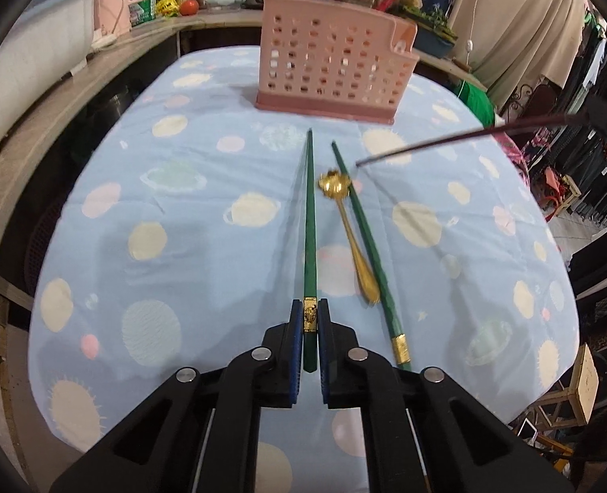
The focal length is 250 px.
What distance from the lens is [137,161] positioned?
201mm

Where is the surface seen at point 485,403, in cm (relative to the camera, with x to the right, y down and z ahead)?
(15.2, 13.4, 13.1)

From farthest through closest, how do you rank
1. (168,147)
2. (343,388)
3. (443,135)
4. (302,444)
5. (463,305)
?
(443,135)
(168,147)
(463,305)
(302,444)
(343,388)

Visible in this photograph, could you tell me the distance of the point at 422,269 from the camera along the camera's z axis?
18.6cm

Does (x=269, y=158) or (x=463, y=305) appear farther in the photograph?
(x=269, y=158)

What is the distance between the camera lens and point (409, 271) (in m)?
0.18

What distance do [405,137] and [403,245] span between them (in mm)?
170

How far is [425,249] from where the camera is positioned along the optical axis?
19.6cm

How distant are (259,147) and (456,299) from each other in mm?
231

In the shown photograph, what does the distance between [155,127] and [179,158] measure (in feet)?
0.26

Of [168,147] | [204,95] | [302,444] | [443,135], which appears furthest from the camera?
[443,135]

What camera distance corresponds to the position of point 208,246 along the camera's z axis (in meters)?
0.17

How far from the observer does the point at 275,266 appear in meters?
0.17

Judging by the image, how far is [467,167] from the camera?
0.28m

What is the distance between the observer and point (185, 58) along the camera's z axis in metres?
0.36

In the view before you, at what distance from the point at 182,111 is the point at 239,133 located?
0.10 meters

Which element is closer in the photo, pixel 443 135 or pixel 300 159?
pixel 300 159

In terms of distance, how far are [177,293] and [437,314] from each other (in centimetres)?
19.3

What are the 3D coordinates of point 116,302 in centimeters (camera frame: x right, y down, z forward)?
(-13.5, 4.1, 13.7)

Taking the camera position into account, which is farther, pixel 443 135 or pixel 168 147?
pixel 443 135

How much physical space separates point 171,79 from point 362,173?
35.5cm

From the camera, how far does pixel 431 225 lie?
211mm

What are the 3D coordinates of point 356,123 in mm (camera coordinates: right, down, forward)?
(65, -152, 274)
